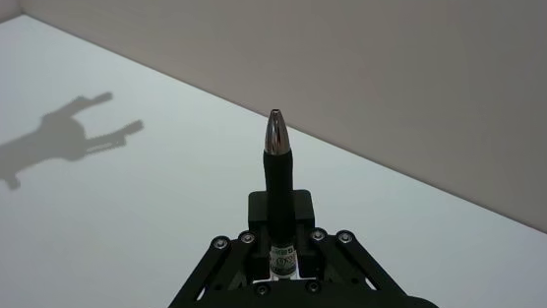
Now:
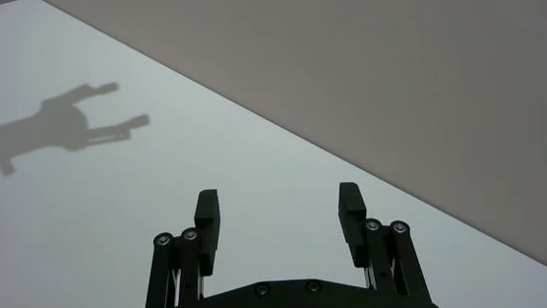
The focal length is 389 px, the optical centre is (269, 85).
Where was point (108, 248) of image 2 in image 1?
[112, 248]
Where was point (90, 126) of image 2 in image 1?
[87, 136]
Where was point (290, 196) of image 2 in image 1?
hidden
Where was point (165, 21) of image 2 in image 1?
[150, 28]
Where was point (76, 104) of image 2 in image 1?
[73, 116]
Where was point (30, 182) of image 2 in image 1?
[36, 194]
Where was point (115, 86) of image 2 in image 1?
[110, 95]
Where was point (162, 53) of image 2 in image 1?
[152, 59]
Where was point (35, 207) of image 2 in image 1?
[42, 216]
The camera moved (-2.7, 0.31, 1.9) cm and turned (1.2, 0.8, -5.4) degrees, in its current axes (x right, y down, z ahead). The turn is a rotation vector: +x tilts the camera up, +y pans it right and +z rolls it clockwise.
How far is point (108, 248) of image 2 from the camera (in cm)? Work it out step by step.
Same point in image 1: (112, 248)
Lens distortion: small
Without the rotation = (112, 248) rotated by (-1.2, -0.8, 5.4) degrees = (89, 243)
Disparity in x = 89 − 108 = -19 px
Pixels from centre = 89 − 269 = -180 px
Depth = (focal length × move right − pixels from centre × move ahead) ÷ disparity = (389 × (-2.7) − (-180) × 1.9) ÷ (-19) = (-1050.3 − (-342)) ÷ (-19) = -708.3 ÷ (-19) = 37.3 cm
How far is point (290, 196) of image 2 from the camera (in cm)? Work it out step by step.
Same point in image 1: hidden, so can't triangulate
Estimated depth ≈ 42.7 cm
